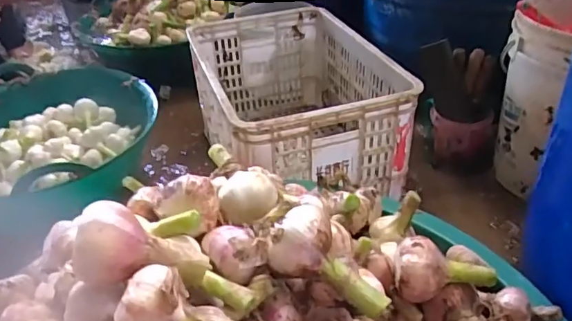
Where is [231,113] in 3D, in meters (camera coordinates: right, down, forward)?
(-0.096, -0.082, 0.860)

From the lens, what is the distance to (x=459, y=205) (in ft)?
3.637

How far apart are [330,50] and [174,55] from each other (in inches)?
20.32

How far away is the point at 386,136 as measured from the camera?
936 millimetres

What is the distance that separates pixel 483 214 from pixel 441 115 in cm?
25.9

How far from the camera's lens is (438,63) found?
115.6 centimetres

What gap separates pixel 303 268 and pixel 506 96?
84.5 centimetres

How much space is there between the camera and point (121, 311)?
1.101ft

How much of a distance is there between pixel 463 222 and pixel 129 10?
129.8cm

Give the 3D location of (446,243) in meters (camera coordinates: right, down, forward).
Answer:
(0.224, 0.115, 0.680)

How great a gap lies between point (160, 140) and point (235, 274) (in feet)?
3.482

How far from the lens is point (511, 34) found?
101.2 cm

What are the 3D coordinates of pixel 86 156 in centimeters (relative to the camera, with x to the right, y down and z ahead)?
(-45.8, -0.9, 112.1)

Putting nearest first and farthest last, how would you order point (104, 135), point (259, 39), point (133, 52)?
point (104, 135)
point (259, 39)
point (133, 52)

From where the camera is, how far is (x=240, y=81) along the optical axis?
1.361 m

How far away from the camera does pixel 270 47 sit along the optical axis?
1339 millimetres

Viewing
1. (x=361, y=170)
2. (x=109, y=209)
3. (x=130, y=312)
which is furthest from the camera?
(x=361, y=170)

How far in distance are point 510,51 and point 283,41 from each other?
0.587 m

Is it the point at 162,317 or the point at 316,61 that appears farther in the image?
the point at 316,61

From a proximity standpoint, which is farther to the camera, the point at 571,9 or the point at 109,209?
the point at 571,9

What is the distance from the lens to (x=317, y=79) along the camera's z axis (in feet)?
4.688

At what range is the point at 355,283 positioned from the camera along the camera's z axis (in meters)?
0.400

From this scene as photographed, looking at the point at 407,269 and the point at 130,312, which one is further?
the point at 407,269
